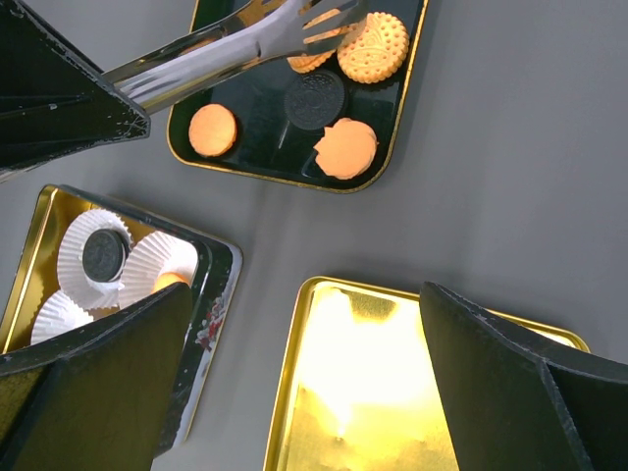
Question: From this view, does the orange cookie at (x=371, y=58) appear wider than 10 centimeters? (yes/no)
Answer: No

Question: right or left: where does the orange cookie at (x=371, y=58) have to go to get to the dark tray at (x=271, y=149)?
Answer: left

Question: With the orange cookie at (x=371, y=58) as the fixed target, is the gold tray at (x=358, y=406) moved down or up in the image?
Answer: up

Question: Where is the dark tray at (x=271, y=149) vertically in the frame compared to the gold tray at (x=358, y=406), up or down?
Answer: up

